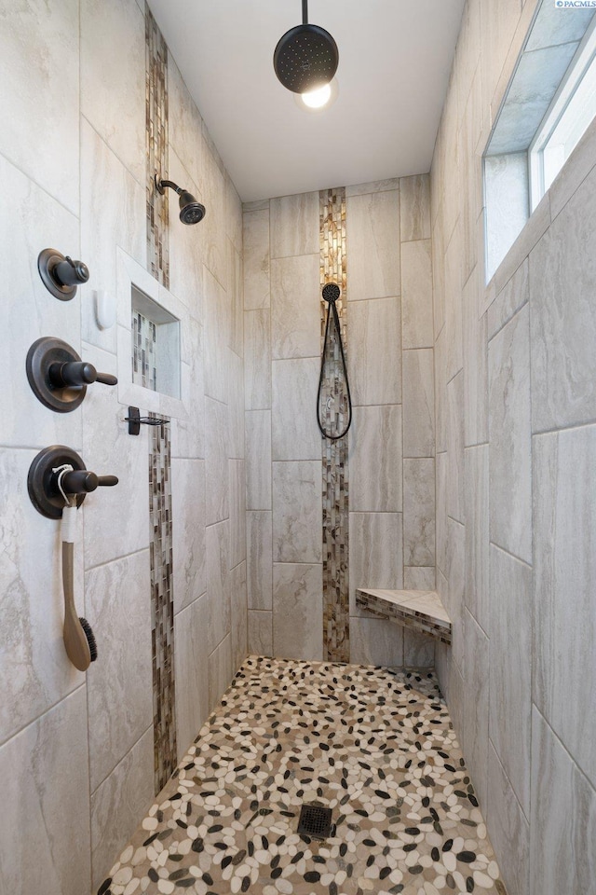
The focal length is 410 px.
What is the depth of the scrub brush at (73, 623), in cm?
88.6
